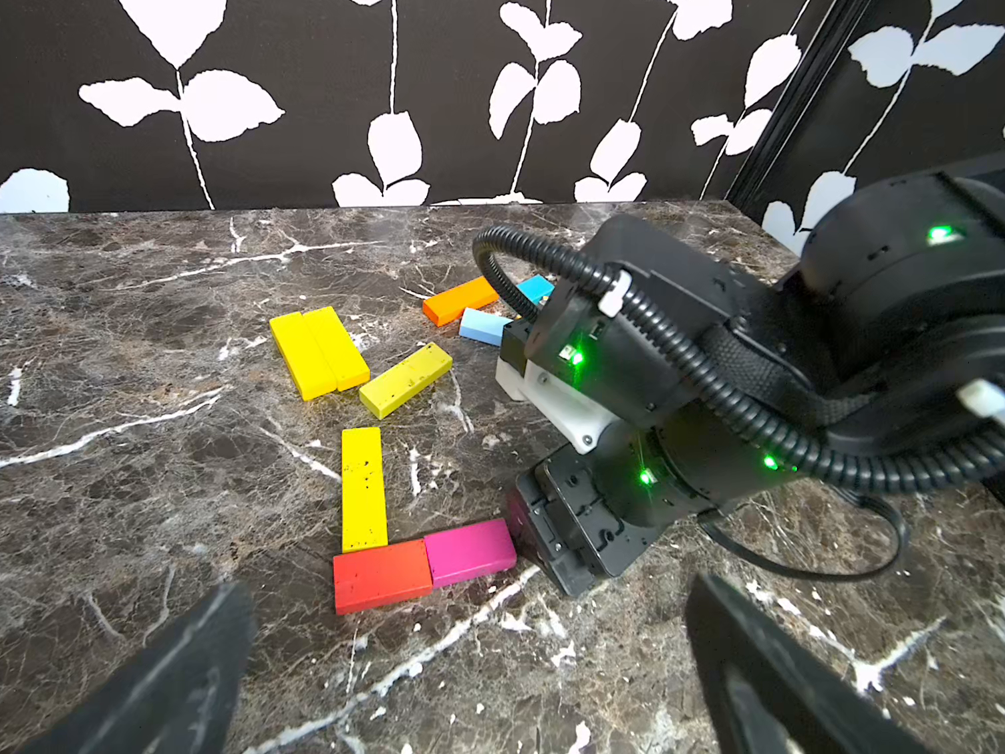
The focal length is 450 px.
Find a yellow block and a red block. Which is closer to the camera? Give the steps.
Yellow block: pixel (427, 364), depth ≈ 41.7 cm
Red block: pixel (382, 576), depth ≈ 28.3 cm
Depths: 28.3 < 41.7
Closer: red block
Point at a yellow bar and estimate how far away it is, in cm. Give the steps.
Location: (364, 523)
Edge pixels: (357, 429), (365, 549)
Apparent span = √((365 − 357)² + (549 − 429)²) = 120 px
Real span ≈ 8.7 cm
Distance from the camera = focal length × real span ÷ apparent span = 450 × 8.7 ÷ 120 = 32.6 cm
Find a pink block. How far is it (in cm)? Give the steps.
Location: (471, 551)
Edge pixels: (429, 562), (512, 542)
Apparent span = √((512 − 429)² + (562 − 542)²) = 85 px
Real span ≈ 5.9 cm
Distance from the camera = focal length × real span ÷ apparent span = 450 × 5.9 ÷ 85 = 31.2 cm
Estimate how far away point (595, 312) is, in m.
0.168
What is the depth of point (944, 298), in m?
0.121
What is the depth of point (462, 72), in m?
0.585
